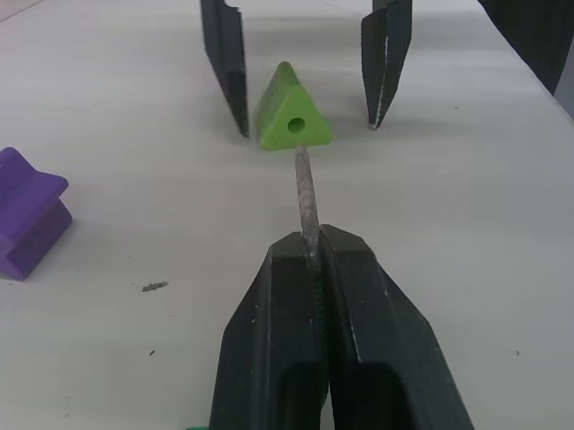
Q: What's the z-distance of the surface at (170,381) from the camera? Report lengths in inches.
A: Somewhere near 3.9 inches.
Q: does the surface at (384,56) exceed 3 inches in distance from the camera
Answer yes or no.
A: Yes
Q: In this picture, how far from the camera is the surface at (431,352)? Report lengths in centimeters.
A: The depth is 6.3 centimeters.
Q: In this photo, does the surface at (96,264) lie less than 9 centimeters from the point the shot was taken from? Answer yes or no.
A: No
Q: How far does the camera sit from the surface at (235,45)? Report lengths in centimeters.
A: About 15.9 centimeters from the camera.
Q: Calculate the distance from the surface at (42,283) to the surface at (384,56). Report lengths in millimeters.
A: They're about 151 millimeters apart.
